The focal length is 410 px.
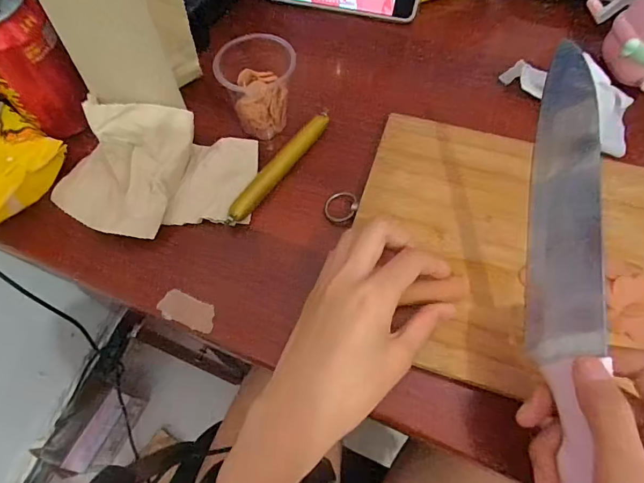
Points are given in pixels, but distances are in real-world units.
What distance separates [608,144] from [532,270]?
0.193 meters

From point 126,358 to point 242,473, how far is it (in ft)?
2.919

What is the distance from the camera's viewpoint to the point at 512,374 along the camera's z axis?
270mm

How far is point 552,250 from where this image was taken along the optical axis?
0.787 feet

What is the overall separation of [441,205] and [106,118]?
0.870ft

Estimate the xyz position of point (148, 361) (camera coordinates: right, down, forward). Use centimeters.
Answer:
(-43.1, 29.7, 98.6)

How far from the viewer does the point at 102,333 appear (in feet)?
3.023

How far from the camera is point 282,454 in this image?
216 millimetres

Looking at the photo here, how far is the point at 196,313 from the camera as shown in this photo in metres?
0.293

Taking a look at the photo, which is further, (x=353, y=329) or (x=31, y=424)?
(x=31, y=424)

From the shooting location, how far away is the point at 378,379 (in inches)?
9.08

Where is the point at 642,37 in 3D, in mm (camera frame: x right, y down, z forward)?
(269, -173, 370)

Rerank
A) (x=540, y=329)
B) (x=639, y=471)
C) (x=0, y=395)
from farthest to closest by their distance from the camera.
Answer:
(x=0, y=395) → (x=540, y=329) → (x=639, y=471)

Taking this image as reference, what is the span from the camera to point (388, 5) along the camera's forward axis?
428 millimetres

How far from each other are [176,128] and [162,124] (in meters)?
0.012

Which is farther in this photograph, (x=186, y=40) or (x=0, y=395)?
(x=0, y=395)

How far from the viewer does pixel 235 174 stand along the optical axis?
341 mm

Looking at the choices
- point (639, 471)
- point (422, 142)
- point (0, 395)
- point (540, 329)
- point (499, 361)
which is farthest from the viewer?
point (0, 395)

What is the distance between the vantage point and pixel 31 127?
0.335m

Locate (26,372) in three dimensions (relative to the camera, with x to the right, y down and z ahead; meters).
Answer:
(-0.573, 0.253, 0.749)

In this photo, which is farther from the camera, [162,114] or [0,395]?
[0,395]

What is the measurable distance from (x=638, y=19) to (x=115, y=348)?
106.8 centimetres

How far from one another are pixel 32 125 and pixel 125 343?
2.524 feet
